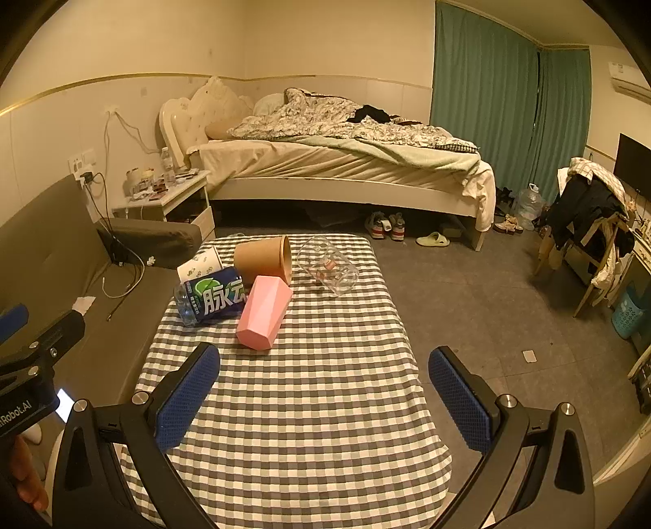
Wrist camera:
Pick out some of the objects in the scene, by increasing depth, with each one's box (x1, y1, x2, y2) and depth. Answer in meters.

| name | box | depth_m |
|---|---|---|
| pink plastic cup | [236, 275, 293, 351] | 0.346 |
| blue labeled plastic bottle | [174, 267, 246, 326] | 0.352 |
| white paper cup | [177, 247, 223, 282] | 0.396 |
| brown paper bucket | [234, 236, 292, 285] | 0.398 |
| clear plastic container | [297, 236, 359, 296] | 0.452 |
| clear plastic container | [161, 147, 176, 188] | 1.018 |
| white nightstand | [112, 171, 215, 241] | 1.278 |
| white bed | [159, 78, 495, 251] | 1.281 |
| sneaker | [389, 212, 405, 242] | 1.560 |
| green slipper | [416, 232, 450, 247] | 1.576 |
| sneaker | [365, 212, 391, 239] | 1.581 |
| sneaker | [493, 214, 524, 235] | 1.802 |
| clear plastic container | [514, 183, 544, 231] | 1.826 |

